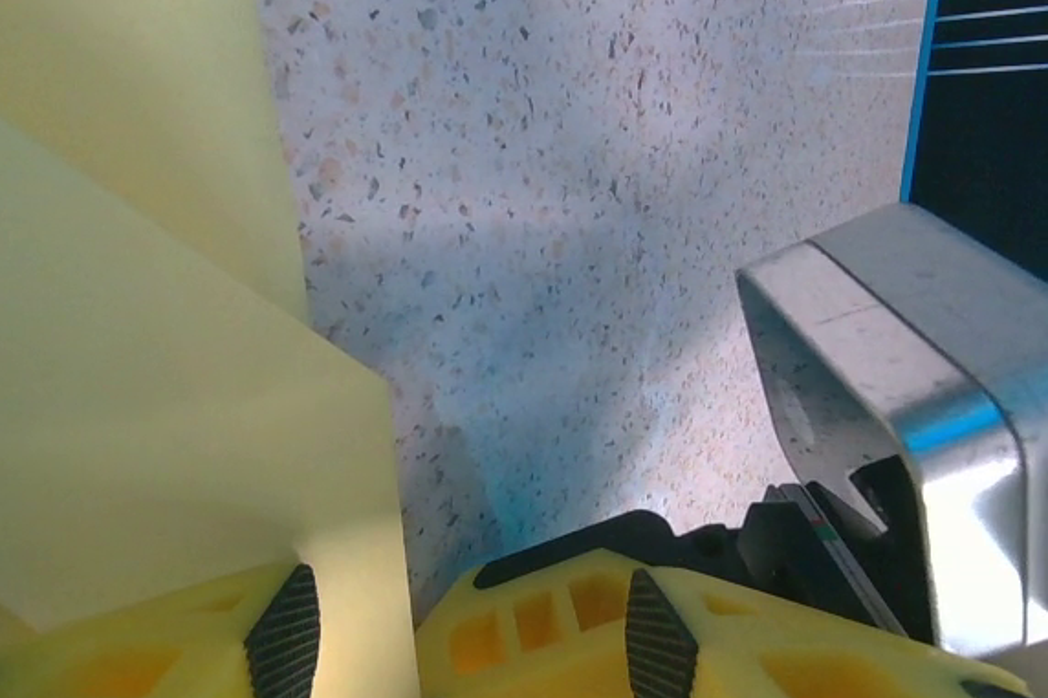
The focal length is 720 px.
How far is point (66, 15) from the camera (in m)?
0.075
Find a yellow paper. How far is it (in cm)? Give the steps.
Location: (114, 431)
Edge pixels: (13, 613), (237, 283)
Size in pixels = sqrt((237 - 13)**2 + (613 - 283)**2) = 399 px
Actual size ~ 4.3 cm
Depth = focal length * actual size / size in pixels = 720 * 4.3 / 399 = 7.8 cm
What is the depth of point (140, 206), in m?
0.083
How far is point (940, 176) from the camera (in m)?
0.536
